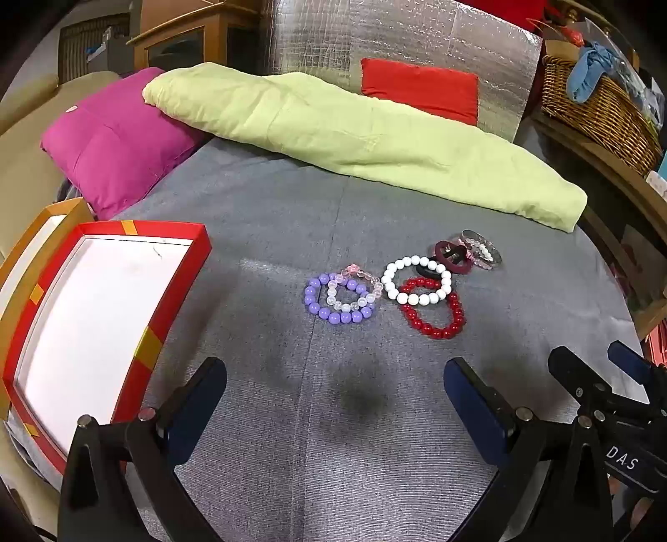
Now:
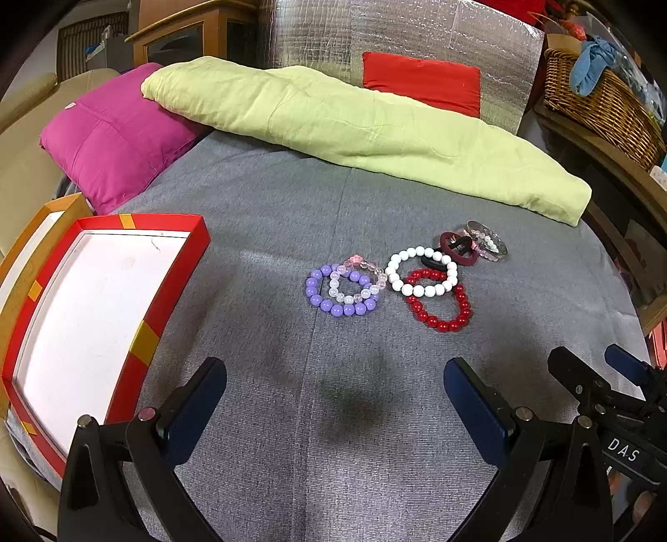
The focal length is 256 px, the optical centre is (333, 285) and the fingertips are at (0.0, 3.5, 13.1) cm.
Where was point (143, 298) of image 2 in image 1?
[146, 305]
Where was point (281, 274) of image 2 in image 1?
[280, 282]
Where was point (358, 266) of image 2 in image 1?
[355, 275]
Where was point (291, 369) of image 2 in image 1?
[290, 374]
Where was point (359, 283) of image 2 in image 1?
[355, 292]
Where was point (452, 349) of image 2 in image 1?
[445, 355]
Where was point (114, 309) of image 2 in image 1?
[118, 314]
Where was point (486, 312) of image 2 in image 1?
[479, 320]
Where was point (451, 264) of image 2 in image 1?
[445, 272]
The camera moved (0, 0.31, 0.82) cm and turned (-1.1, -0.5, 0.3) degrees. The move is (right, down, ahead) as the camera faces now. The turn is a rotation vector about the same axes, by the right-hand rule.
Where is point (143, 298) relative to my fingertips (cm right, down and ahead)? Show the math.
Same point in image 1: (146, 305)
Lens distortion: too large to triangulate
Estimated depth ≈ 18.2 cm
Right of the camera ≈ -16.9 cm
Down from the camera ≈ 1.1 cm
Offset = (right, down, depth) - fingertips = (-16.9, 1.1, 18.2) - (0.0, 3.5, 13.1) = (-16.9, -2.4, 5.1) cm
Between the fingers? no
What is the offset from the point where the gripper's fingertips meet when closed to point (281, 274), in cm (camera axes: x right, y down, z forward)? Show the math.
Same point in image 1: (280, 282)
Lens distortion: small
Without the rotation = (280, 282) rotated by (1.1, 0.5, -0.3) degrees = (282, 277)
Disparity in y = 277 - 274 = 3 px, too small to triangulate
Estimated depth ≈ 22.0 cm
Right of the camera = (x - centre x) * depth / focal length = (281 - 333) * 22.0 / 256 = -4.5 cm
Down from the camera = (y - centre y) * depth / focal length = (274 - 285) * 22.0 / 256 = -0.9 cm
Offset = (right, down, depth) - fingertips = (-4.5, -0.9, 22.0) - (0.0, 3.5, 13.1) = (-4.5, -4.4, 8.9) cm
Between the fingers? no
